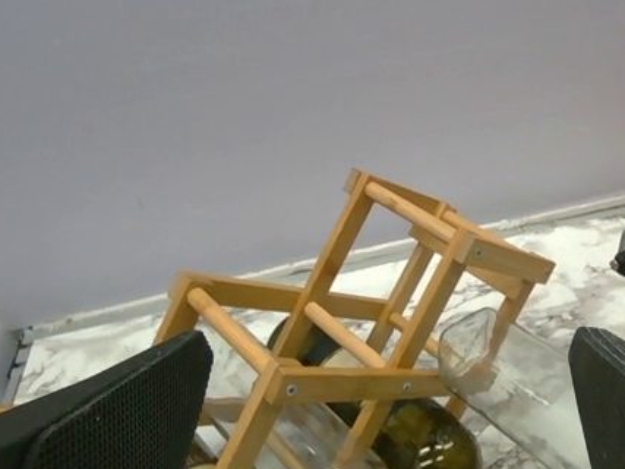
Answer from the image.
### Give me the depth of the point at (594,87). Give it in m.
0.685 metres

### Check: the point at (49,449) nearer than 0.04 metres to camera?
No

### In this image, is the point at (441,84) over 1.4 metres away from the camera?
No

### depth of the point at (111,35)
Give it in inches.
24.7 inches

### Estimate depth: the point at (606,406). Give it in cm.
11.5 centimetres

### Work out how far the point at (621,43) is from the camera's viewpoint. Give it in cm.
65.6 centimetres

